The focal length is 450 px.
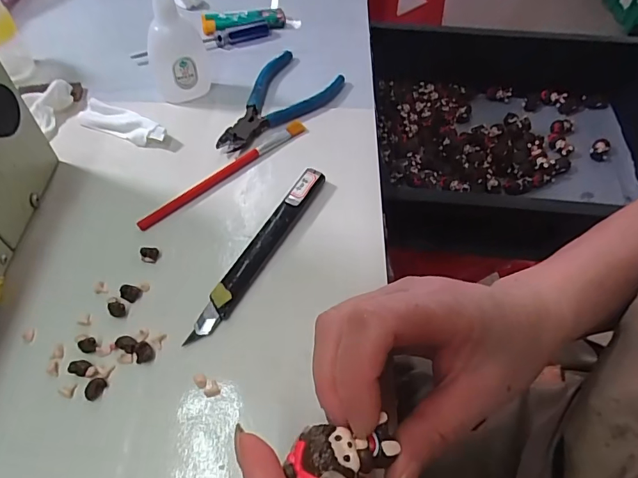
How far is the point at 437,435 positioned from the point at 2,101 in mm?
275

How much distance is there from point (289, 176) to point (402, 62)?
1.884ft

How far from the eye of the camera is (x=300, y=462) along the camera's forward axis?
16.7cm

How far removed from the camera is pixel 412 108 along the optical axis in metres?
0.803

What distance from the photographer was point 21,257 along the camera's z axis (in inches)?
10.88

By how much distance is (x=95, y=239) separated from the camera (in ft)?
0.940

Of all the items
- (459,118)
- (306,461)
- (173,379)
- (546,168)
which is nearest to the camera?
(306,461)

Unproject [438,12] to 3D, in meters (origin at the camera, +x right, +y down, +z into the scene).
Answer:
(0.447, -0.850, 1.692)

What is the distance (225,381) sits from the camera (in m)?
0.237

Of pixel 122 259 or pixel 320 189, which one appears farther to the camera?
pixel 320 189

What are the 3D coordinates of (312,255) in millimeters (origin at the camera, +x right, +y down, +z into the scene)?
(-4, 10, 277)

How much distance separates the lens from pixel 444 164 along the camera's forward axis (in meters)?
0.718

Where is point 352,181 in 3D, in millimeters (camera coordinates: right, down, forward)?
(24, -42, 327)

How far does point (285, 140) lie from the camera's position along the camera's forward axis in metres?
0.340

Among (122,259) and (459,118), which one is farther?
(459,118)

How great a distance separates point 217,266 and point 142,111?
16.1cm

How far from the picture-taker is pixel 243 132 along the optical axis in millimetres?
332

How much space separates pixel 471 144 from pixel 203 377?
2.089 ft

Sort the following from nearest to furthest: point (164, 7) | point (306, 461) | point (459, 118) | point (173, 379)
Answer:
point (306, 461)
point (173, 379)
point (164, 7)
point (459, 118)

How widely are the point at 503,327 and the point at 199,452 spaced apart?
0.512 ft

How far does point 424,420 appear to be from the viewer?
0.603 feet

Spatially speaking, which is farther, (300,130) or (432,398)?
(300,130)

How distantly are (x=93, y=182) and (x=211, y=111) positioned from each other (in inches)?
4.17
